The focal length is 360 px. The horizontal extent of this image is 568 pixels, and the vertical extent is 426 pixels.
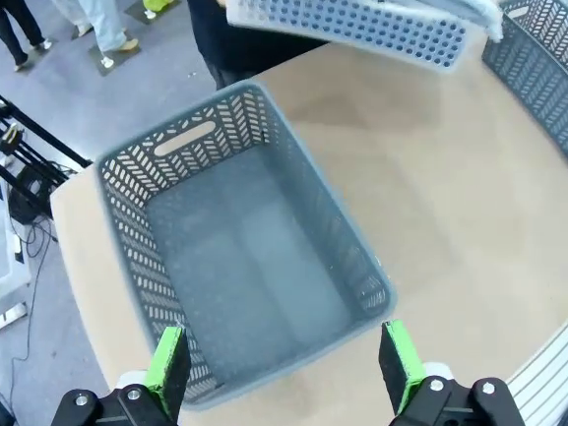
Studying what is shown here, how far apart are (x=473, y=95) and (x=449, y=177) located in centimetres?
17.6

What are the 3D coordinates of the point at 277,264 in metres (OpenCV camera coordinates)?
(-0.009, 0.064, 0.442)

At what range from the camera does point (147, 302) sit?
0.33 m

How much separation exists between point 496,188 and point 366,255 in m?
0.28

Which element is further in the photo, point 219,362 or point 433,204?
point 433,204

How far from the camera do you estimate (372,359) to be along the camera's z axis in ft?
1.30

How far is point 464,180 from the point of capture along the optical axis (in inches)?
18.41

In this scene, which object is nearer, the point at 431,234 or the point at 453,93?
the point at 431,234

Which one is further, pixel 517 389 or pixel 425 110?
pixel 425 110

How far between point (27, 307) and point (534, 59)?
2010mm

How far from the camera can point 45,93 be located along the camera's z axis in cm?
186.8

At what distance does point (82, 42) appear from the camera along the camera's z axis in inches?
79.90

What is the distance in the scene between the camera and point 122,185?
0.43 meters

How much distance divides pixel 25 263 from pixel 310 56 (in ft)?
5.42

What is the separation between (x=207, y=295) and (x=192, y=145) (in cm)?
19.4

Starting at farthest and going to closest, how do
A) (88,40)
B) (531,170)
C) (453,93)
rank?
(88,40) > (453,93) > (531,170)

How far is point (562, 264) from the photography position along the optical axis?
0.41 m

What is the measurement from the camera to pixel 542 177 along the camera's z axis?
0.46 meters

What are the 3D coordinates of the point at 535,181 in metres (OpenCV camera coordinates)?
(0.392, -0.050, 0.457)

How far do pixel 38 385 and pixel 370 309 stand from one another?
1.64 metres

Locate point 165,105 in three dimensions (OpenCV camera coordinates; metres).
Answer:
(-0.600, -0.549, 1.692)

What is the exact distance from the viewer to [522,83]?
48.7 cm

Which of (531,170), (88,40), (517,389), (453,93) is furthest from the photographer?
(88,40)
